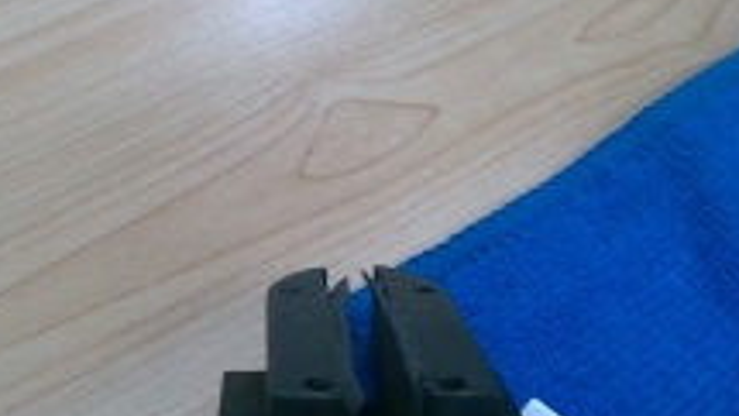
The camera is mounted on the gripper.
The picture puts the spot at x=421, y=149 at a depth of 14.2 cm.
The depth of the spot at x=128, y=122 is 13.5 cm.
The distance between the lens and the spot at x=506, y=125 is 14.8 cm.
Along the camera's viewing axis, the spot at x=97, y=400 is 10.4 cm out.
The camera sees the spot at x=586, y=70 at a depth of 16.0 cm.
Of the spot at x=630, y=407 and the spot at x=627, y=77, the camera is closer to the spot at x=630, y=407.
